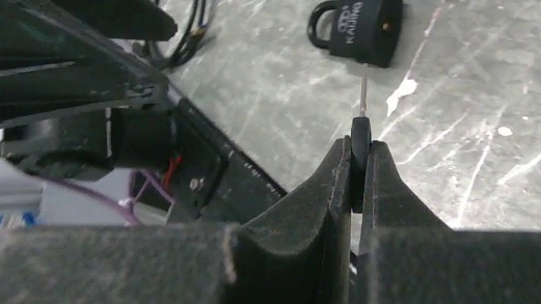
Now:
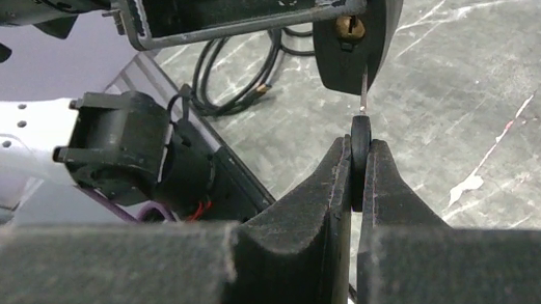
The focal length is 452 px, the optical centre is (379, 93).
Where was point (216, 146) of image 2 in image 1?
[177, 100]
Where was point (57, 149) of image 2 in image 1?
out of view
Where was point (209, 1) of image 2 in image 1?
moved
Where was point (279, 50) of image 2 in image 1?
out of view
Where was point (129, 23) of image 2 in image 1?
moved
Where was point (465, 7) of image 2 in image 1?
out of view
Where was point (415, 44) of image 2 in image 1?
out of view
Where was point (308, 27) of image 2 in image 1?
out of view
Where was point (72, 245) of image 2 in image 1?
on the gripper
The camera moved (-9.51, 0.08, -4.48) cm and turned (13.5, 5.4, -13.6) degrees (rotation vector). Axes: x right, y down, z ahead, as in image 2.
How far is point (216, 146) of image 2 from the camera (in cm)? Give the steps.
Same point in image 1: (177, 100)
Lens distortion: small
Without the rotation = (177, 100) rotated by (-13.5, -5.4, 13.6) degrees = (110, 154)
Disparity in x = 110 - 216 = -106 px
Pixels from centre = 110 - 379 = -269 px
Depth = (focal length * move right - pixels from centre * move ahead) / disparity = (452 * (-9.51) - (-269) * (-4.48)) / (-106) = (-4298.52 - 1205.12) / (-106) = -5503.64 / (-106) = 51.9 cm
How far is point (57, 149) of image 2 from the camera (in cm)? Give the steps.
Same point in image 1: out of view, so can't triangulate
Estimated depth: about 36.3 cm
